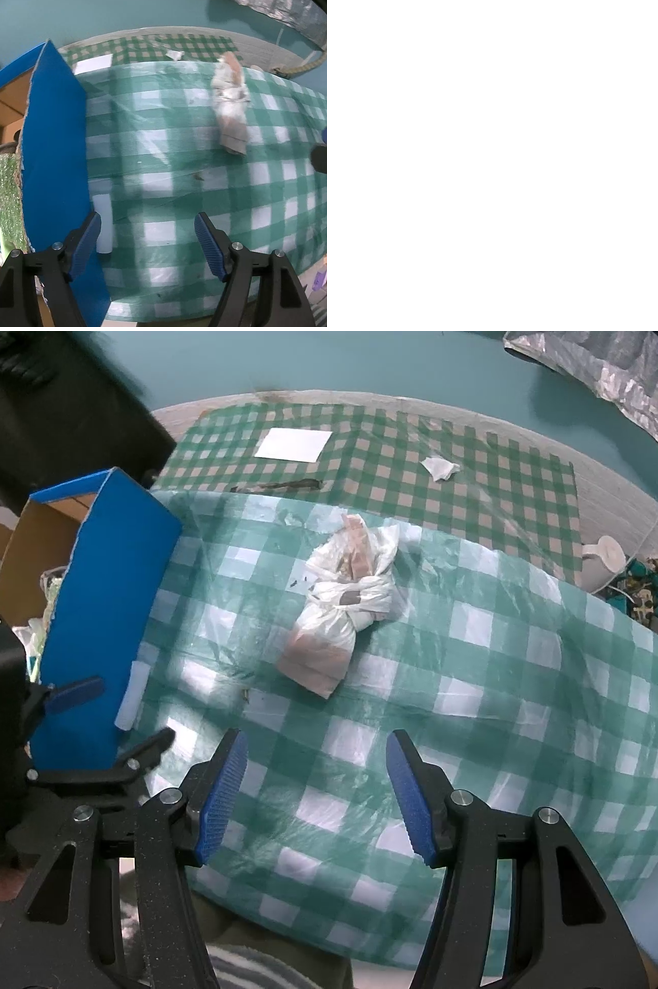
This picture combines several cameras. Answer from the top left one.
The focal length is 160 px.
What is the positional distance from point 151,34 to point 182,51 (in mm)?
193

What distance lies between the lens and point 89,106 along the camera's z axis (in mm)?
191

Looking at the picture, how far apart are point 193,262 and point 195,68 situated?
0.881 ft

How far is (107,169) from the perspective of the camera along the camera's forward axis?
0.586ft

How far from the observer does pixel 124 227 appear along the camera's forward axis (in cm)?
16.8

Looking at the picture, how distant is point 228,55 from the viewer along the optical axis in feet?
0.490

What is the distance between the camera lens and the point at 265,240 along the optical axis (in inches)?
6.78

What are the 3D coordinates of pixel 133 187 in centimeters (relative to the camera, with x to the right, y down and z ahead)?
(-3.4, 2.7, 17.7)

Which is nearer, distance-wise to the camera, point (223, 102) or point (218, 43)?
point (223, 102)

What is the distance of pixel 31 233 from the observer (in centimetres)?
6.5

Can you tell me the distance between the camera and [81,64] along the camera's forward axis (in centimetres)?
59.1

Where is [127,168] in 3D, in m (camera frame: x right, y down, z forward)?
(-0.041, 0.005, 0.180)

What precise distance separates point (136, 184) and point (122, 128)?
7.1 cm

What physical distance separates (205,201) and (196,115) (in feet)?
0.350

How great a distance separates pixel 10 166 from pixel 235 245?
0.681 ft

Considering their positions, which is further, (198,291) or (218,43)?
(218,43)

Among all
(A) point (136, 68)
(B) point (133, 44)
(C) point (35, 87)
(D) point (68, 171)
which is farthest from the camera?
(B) point (133, 44)

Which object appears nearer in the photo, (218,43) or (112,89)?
(112,89)

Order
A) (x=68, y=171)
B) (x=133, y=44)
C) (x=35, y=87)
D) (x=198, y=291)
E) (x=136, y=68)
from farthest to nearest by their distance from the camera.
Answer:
(x=133, y=44) → (x=136, y=68) → (x=198, y=291) → (x=68, y=171) → (x=35, y=87)

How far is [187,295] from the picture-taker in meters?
0.155

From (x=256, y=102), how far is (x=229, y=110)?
0.089 meters

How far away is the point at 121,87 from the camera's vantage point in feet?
0.650

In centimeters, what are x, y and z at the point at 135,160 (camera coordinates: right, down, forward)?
(-3.3, -0.4, 18.2)
